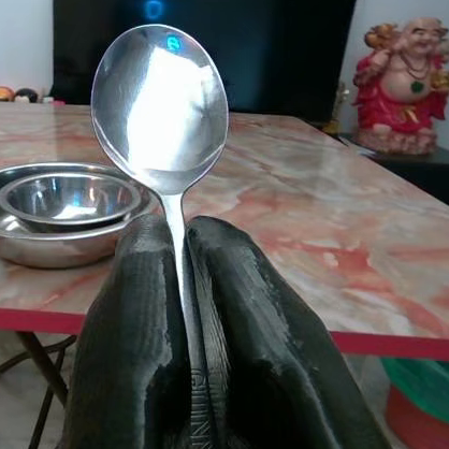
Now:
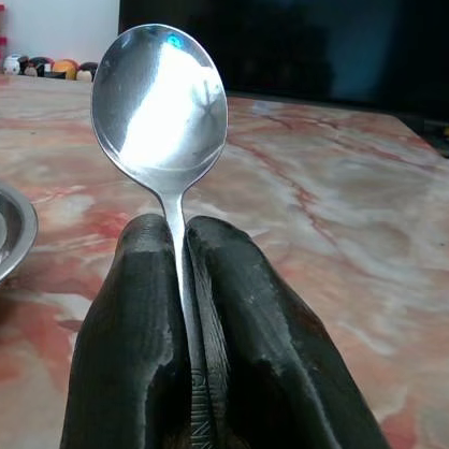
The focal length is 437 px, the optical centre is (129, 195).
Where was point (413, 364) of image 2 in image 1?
[358, 230]
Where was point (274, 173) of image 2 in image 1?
[239, 156]
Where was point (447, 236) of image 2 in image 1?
[354, 179]
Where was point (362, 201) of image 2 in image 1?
[300, 166]
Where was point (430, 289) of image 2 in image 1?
[354, 202]
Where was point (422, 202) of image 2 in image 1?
[335, 164]
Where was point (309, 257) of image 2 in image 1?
[286, 195]
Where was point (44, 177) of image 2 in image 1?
hidden
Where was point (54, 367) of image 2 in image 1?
hidden
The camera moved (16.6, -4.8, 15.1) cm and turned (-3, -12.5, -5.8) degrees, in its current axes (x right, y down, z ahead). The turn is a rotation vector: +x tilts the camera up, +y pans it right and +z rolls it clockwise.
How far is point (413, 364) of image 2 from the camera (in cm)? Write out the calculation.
In image 1: (358, 230)
Lens distortion: small
Without the rotation = (358, 230) rotated by (3, 12.5, 5.8) degrees = (491, 242)
Disparity in y = 242 - 364 = -122 px
Pixels from centre = 242 - 195 = 47 px
Depth = (focal length * move down - pixels from centre * move ahead) / disparity = (437 * (-4.8) - 47 * 15.1) / (-122) = (-2097.6 - 709.7) / (-122) = -2807.3 / (-122) = 23.0 cm
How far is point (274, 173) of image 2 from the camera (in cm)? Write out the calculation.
In image 1: (239, 156)
Lens distortion: small
Without the rotation = (239, 156) rotated by (3, 12.5, 5.8) degrees = (354, 146)
Disparity in x = 354 - 274 = 80 px
Pixels from centre = 354 - 129 = 225 px
Depth = (focal length * move right - pixels from centre * move ahead) / disparity = (437 * 16.6 - 225 * 15.1) / 80 = (7254.2 - 3397.5) / 80 = 3856.7 / 80 = 48.2 cm
